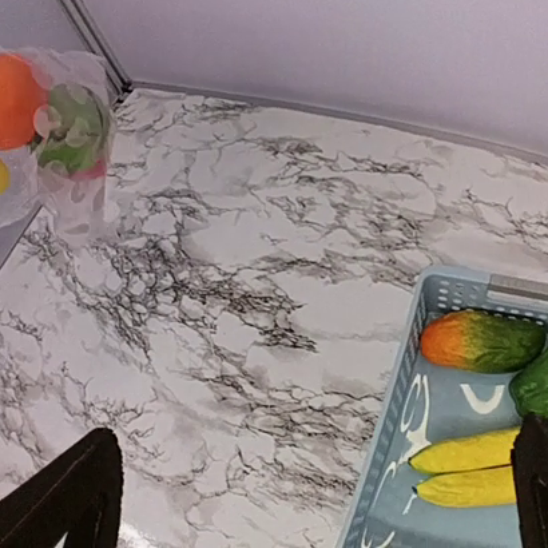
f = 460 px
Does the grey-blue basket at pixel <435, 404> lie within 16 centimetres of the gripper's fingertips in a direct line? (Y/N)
N

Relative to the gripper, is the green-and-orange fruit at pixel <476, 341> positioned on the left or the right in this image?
right

